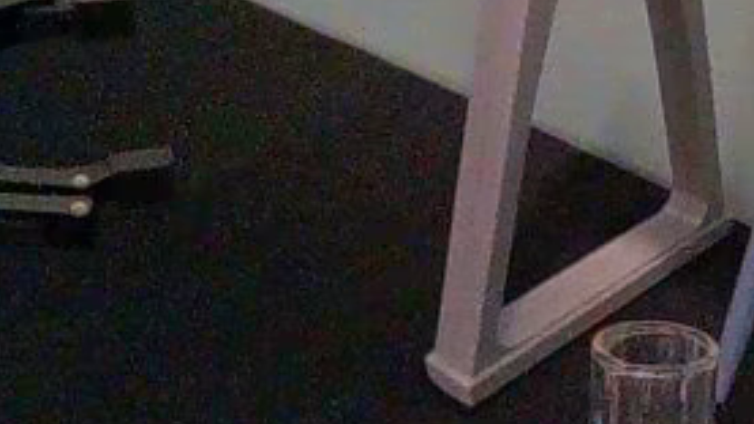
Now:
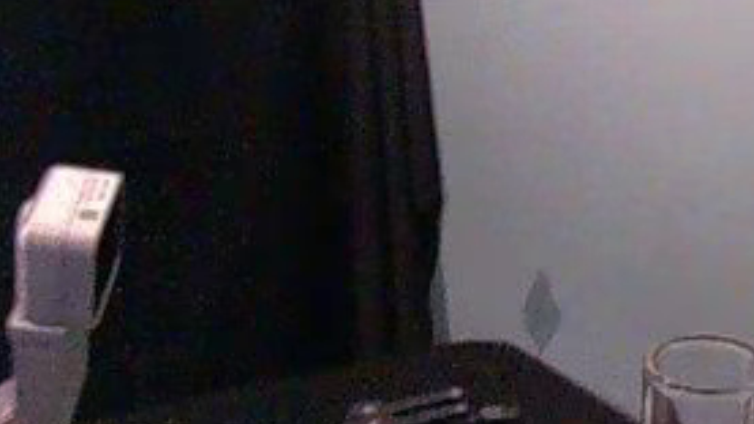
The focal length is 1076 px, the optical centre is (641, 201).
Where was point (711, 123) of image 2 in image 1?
out of view
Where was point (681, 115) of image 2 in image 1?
out of view
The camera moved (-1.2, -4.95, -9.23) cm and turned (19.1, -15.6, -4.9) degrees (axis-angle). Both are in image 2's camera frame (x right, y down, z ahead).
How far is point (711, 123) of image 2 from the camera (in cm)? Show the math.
In image 1: out of view, so can't triangulate
Estimated depth ~ 70.2 cm
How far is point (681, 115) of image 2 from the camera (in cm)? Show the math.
In image 1: out of view, so can't triangulate
Estimated depth ~ 72.9 cm
